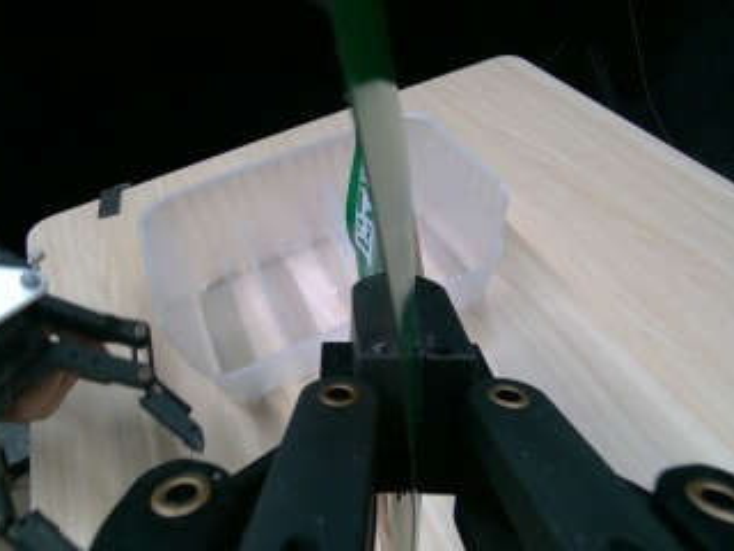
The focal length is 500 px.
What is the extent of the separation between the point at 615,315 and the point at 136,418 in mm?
353

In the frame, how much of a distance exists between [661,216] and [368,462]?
454 mm

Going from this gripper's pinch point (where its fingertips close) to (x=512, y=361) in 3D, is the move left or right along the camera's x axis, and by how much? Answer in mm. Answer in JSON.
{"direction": "right", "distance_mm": 98}

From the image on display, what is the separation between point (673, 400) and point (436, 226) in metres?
0.21

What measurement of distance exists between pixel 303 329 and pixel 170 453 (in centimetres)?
12.7

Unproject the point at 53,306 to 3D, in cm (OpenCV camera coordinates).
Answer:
(-15.0, 1.5, 23.2)

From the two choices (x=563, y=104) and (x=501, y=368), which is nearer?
(x=501, y=368)

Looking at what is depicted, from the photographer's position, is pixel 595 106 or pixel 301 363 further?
pixel 595 106

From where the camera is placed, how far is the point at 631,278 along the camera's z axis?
0.39 meters

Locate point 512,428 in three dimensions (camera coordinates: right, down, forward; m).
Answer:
(0.018, 0.019, 0.064)

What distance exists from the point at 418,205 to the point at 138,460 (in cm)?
30.4

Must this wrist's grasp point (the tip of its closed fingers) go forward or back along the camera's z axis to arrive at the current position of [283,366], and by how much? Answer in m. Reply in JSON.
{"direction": "forward", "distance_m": 0.210}

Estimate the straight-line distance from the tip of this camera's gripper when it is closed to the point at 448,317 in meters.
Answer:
0.03

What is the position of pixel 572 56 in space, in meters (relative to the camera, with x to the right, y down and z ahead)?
(0.563, -0.603, 1.391)

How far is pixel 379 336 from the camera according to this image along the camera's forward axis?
0.272 feet

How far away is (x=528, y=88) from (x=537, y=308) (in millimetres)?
320

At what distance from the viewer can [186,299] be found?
38.5cm

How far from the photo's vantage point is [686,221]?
425mm

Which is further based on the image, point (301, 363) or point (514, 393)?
point (301, 363)

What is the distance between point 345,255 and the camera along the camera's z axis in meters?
0.43

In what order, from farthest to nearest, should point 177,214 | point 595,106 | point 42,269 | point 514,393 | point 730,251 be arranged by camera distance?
point 595,106 → point 42,269 → point 730,251 → point 177,214 → point 514,393

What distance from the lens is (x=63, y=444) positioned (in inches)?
13.33

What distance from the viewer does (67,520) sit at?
30.4 centimetres

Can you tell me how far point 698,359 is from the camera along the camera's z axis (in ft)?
1.12

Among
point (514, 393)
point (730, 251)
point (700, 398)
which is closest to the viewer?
point (514, 393)

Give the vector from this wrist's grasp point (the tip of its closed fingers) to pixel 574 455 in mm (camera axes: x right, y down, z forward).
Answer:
(21, 14, -54)

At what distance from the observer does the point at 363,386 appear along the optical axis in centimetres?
7.2
